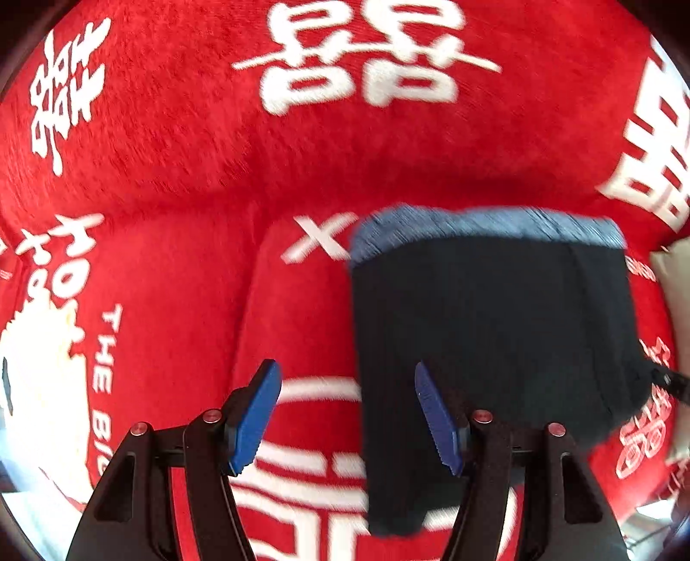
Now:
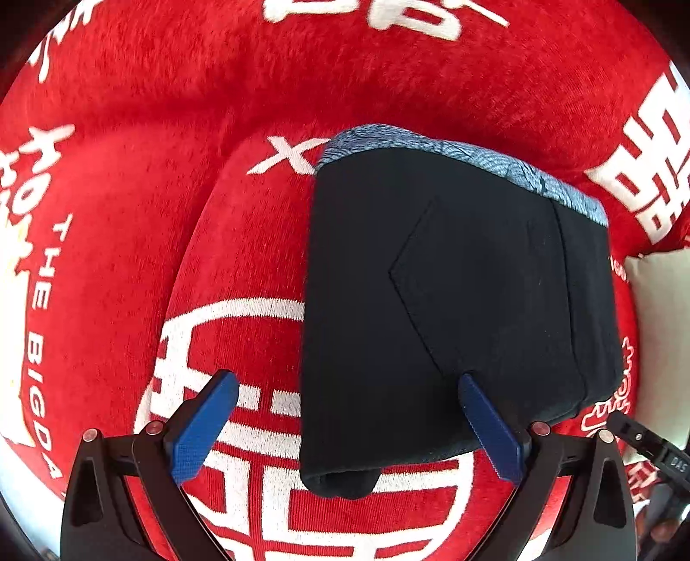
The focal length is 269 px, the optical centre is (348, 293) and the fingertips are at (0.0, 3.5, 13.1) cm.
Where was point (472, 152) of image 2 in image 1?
[488, 222]
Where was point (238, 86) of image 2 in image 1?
[257, 178]
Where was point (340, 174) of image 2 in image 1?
[373, 273]
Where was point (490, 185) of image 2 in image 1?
[509, 248]
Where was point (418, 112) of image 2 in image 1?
[429, 177]
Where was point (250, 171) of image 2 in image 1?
[285, 256]
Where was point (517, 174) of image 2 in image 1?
[533, 231]
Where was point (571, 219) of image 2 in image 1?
[588, 257]
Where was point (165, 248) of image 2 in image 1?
[219, 338]
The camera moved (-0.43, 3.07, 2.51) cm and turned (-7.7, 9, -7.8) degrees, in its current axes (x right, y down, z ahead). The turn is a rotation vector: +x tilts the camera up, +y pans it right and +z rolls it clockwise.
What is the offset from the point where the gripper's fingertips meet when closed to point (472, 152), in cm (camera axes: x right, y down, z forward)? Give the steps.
Same point in image 1: (488, 222)
Lens distortion: too large to triangulate
Estimated depth ≈ 14.3 cm
Right of the camera ≈ 8.1 cm
Down from the camera ≈ -9.1 cm
From the fingertips = (right, down, depth) - fingertips = (8.1, -9.1, 14.3) - (0.0, 3.5, 13.1) = (8.1, -12.6, 1.2) cm
Between the fingers? no
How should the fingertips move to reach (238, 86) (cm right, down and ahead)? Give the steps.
Same point in image 1: (257, 178)
Lens distortion: too large to triangulate
Estimated depth ≈ 16.3 cm
Right of the camera ≈ -9.4 cm
Down from the camera ≈ -17.6 cm
From the fingertips = (right, down, depth) - fingertips = (-9.4, -17.6, 16.3) - (0.0, 3.5, 13.1) = (-9.4, -21.1, 3.2) cm
Between the fingers? no
